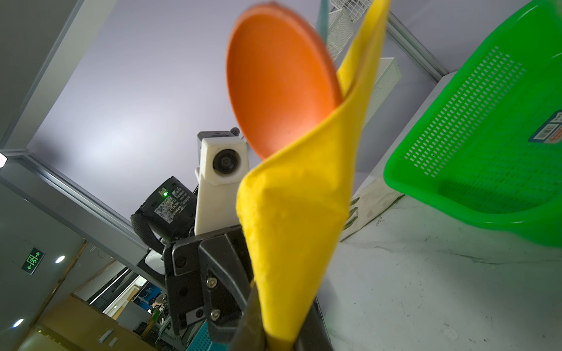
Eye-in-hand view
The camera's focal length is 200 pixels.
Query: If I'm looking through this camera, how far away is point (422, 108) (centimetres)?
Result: Estimated at 60.3 cm.
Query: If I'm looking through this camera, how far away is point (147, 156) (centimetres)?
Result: Estimated at 65.2 cm.
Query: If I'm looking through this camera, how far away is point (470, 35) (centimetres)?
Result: Estimated at 50.4 cm.
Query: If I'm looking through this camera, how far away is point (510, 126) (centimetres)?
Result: Estimated at 33.1 cm.
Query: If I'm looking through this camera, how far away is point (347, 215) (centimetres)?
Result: Estimated at 6.2 cm.
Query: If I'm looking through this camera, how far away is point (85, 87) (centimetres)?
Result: Estimated at 61.9 cm.
